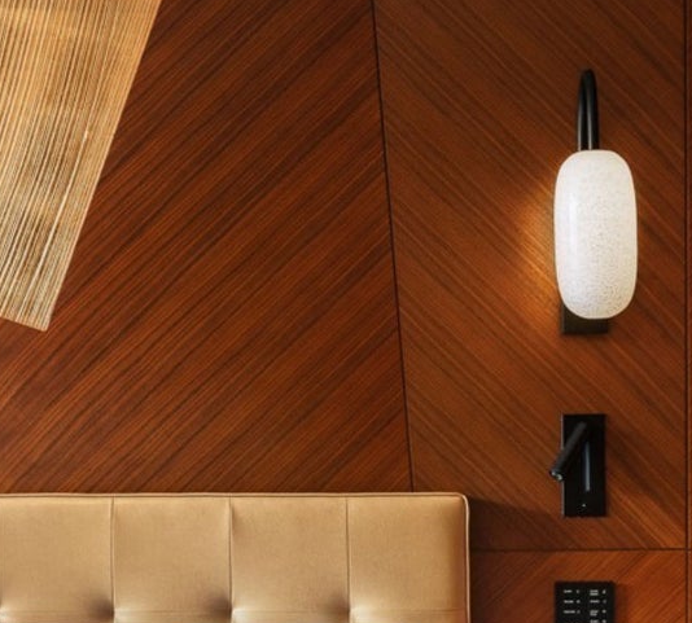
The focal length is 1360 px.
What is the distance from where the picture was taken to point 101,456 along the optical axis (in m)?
2.74

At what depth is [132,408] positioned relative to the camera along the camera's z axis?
2.74 meters

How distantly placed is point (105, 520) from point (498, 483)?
0.77 m

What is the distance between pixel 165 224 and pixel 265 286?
9.3 inches

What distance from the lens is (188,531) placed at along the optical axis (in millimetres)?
2638

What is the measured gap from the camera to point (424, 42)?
9.07 feet

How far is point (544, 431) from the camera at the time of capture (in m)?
2.68

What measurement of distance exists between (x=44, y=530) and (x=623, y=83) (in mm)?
1442

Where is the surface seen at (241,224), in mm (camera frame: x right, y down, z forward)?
(-208, -173, 2760)

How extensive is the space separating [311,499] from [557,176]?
79 cm

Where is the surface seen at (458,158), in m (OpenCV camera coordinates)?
(0.23, -0.31, 2.74)

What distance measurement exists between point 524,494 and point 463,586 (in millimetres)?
226

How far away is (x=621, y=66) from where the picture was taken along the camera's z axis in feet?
8.94

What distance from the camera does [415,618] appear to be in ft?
8.46

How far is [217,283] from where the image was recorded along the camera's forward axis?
276cm

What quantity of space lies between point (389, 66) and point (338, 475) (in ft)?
2.72

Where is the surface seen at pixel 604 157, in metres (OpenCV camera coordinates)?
(0.48, -0.29, 2.53)

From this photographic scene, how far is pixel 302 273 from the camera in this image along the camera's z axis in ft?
9.02
